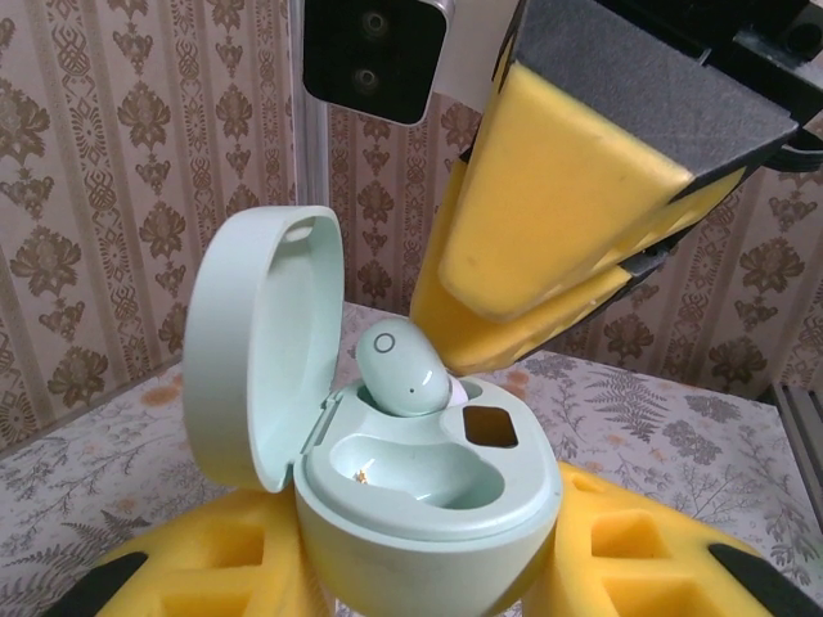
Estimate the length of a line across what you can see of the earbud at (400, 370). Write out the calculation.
True size ~ 1.4 cm
Edge pixels: (369, 390), (433, 350)
Size in the image = sqrt((433 - 369)**2 + (390 - 350)**2) = 75 px
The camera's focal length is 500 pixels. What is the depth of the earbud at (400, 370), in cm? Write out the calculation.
Depth = focal length * true size / size in the image = 500 * 1.4 / 75 = 9.3 cm
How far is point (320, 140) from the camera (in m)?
0.81
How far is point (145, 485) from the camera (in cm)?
44.9
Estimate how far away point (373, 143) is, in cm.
79.2
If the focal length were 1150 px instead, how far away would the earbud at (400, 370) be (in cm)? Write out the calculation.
Depth = focal length * true size / size in the image = 1150 * 1.4 / 75 = 21.5 cm
